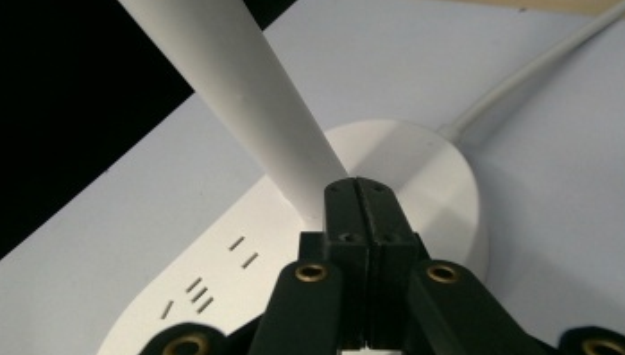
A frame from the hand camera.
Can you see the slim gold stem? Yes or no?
No
